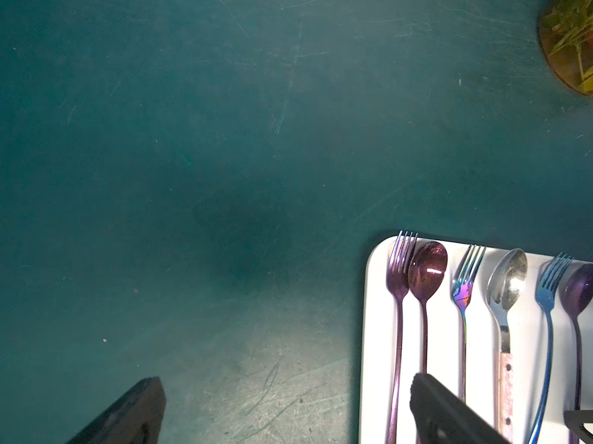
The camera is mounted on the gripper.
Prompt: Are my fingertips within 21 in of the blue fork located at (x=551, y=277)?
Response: yes

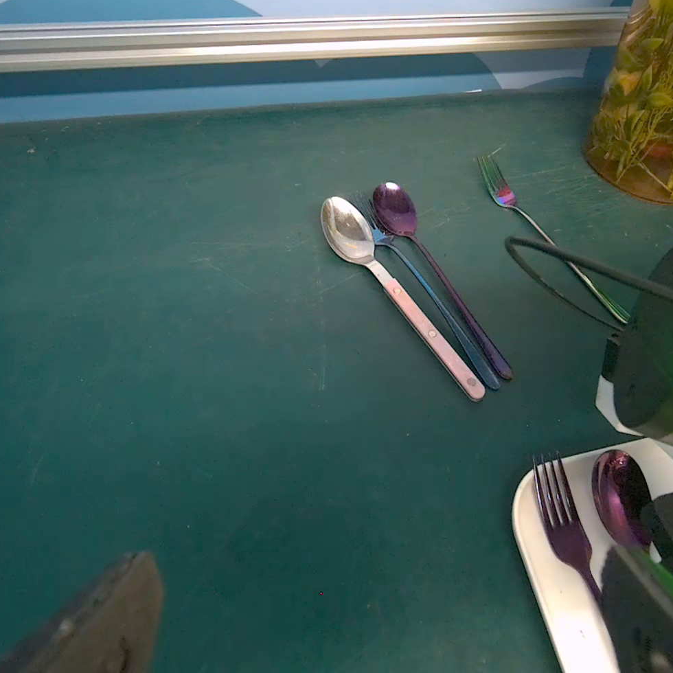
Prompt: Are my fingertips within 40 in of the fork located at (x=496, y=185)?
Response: yes

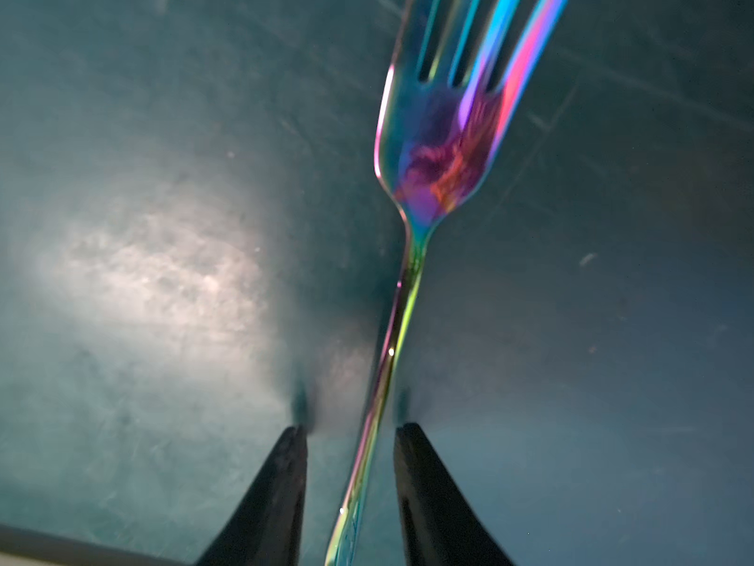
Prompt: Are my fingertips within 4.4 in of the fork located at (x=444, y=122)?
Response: yes

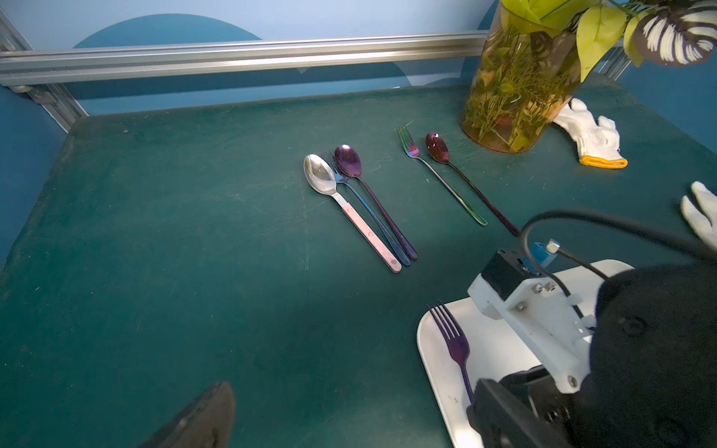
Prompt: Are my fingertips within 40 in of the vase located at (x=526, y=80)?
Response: yes

